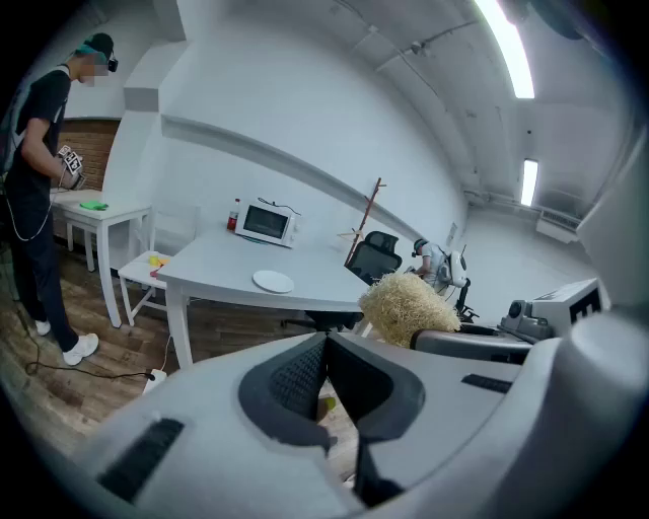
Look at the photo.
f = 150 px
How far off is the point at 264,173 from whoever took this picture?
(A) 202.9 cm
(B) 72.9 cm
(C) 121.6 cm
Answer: C
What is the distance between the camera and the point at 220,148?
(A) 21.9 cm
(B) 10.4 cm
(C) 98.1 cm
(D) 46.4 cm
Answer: C
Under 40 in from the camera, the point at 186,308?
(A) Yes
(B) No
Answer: A
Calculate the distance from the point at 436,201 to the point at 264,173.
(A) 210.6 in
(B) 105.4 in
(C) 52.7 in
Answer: B
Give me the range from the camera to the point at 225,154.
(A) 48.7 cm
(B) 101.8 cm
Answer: B
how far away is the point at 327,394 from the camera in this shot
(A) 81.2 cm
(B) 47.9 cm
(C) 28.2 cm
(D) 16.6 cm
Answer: A
